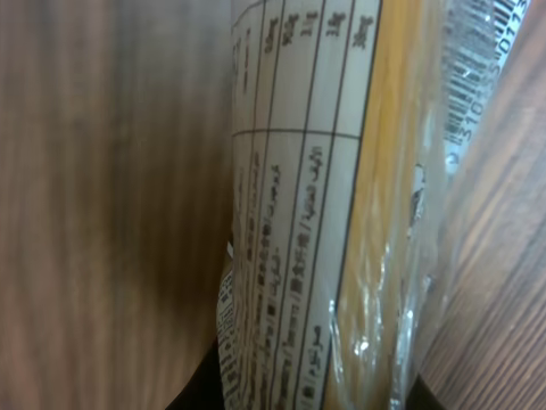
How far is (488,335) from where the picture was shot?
0.15m

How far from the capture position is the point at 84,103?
0.13 meters

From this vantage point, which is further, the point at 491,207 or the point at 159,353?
the point at 159,353

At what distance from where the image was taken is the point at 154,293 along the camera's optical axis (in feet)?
0.51

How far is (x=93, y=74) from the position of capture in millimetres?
128

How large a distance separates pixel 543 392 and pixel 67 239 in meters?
0.21

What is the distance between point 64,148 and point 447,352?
17.2 cm

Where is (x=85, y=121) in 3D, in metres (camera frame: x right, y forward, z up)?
(-0.066, 0.134, 0.029)

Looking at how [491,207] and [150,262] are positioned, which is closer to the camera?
[491,207]

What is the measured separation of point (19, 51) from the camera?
0.13 meters

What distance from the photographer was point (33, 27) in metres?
0.12

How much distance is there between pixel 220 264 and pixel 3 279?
0.306 feet

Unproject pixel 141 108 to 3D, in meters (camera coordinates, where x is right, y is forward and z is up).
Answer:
(-0.045, 0.130, 0.033)

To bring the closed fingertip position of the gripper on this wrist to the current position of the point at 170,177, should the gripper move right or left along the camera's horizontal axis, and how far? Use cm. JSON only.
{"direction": "left", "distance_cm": 4.2}

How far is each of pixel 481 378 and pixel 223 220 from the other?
13.1 centimetres

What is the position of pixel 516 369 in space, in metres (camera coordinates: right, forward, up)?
(0.105, 0.152, -0.071)

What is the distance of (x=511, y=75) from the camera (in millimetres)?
114

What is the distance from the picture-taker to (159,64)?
0.12 metres

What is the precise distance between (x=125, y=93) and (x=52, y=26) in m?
0.03

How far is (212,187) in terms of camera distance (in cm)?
13.7

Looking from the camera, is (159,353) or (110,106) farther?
(159,353)

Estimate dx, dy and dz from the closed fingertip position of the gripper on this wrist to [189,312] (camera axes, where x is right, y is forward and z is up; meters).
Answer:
(-0.040, 0.062, -0.011)

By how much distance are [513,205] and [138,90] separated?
0.455ft

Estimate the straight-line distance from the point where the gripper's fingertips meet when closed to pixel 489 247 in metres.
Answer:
0.09

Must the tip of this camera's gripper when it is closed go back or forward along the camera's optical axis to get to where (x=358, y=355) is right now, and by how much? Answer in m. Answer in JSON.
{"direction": "back", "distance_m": 0.043}
